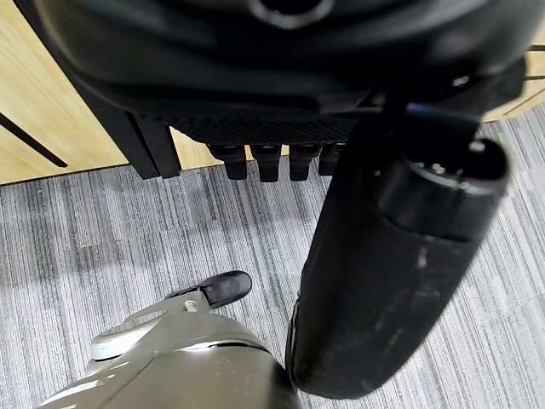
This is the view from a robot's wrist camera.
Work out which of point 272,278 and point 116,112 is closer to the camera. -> It looks like point 116,112 is nearer.
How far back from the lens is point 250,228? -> Around 25.1in.
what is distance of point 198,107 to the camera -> That's 2.4in.
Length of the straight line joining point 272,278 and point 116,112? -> Roughly 22.9in.
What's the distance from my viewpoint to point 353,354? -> Somewhere near 2.6in.
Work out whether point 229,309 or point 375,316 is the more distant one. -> That would be point 229,309.
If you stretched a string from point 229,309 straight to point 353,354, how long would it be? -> That's roughly 22.6in.
